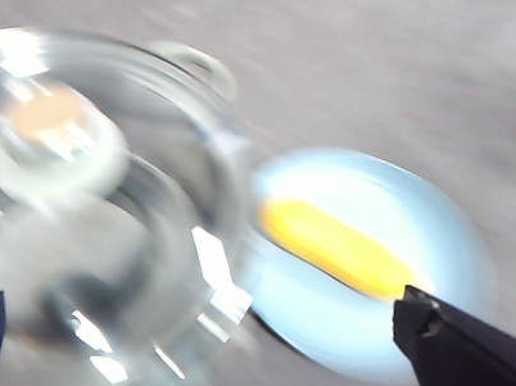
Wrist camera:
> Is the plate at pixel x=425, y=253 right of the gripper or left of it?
Right, I think.
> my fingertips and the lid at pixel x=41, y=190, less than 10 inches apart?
yep
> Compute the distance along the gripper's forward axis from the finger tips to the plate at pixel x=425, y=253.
Approx. 32.2 centimeters.
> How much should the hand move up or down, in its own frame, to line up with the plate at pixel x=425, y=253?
Move the gripper 14.9 centimeters down.
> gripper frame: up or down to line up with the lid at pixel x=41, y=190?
It's down in the gripper's frame.
